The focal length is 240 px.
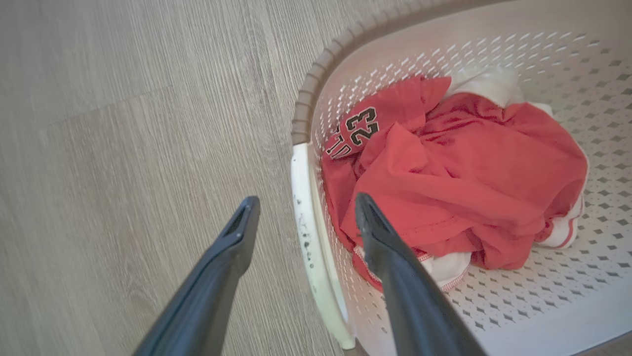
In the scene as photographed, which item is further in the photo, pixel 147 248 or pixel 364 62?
pixel 147 248

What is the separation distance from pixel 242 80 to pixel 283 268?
0.767 feet

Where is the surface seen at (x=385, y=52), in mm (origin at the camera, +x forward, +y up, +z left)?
(174, 85, -52)

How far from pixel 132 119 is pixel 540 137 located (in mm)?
455

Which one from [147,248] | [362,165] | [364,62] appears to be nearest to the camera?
[364,62]

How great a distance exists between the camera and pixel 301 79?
0.29 metres

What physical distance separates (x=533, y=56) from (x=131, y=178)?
435 mm

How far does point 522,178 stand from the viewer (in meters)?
0.22

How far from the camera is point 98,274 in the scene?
11.19 inches

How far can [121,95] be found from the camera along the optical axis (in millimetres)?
292

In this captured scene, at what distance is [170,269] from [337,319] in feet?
0.80

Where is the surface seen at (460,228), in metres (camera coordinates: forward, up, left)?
(0.215, -0.053, -0.132)

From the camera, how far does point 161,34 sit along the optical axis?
0.29 m

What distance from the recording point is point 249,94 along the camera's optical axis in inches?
11.55

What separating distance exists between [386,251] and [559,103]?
0.28 m

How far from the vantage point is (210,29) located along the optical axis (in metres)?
0.29

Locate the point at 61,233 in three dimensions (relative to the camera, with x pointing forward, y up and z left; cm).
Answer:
(28.6, -8.1, 31.8)

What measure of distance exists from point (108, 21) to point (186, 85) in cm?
13.5

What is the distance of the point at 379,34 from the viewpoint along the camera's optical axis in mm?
155

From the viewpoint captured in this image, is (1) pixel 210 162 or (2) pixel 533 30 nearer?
(2) pixel 533 30

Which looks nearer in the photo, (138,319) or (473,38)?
(473,38)

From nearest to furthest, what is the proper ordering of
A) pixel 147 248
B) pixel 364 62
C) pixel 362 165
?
pixel 364 62, pixel 362 165, pixel 147 248

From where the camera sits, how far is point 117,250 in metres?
0.28
